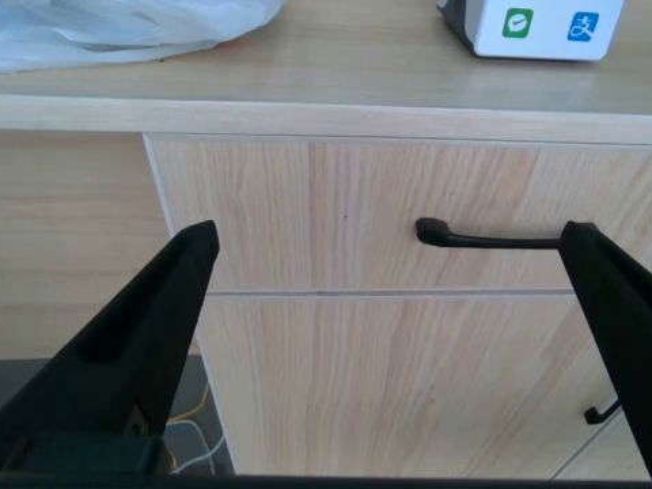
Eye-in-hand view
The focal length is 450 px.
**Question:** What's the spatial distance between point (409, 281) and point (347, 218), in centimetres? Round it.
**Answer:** 8 cm.

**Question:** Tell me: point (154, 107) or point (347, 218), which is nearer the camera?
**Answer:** Point (154, 107).

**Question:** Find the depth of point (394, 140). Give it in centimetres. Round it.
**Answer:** 24 cm.

